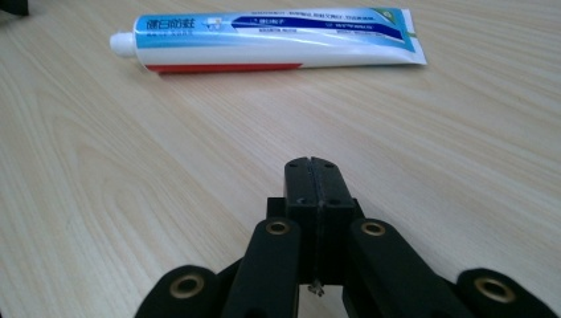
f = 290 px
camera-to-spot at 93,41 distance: 25.0 cm
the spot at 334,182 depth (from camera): 9.0 cm
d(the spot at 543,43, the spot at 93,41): 33.5 cm
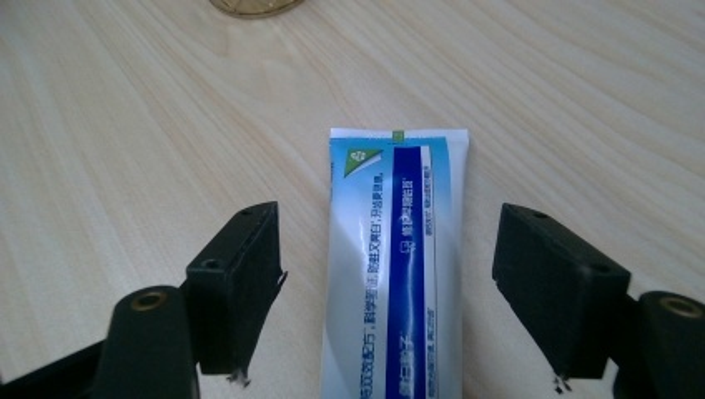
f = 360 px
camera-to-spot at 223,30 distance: 19.7 cm
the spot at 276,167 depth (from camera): 16.1 cm
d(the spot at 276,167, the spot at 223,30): 9.4 cm
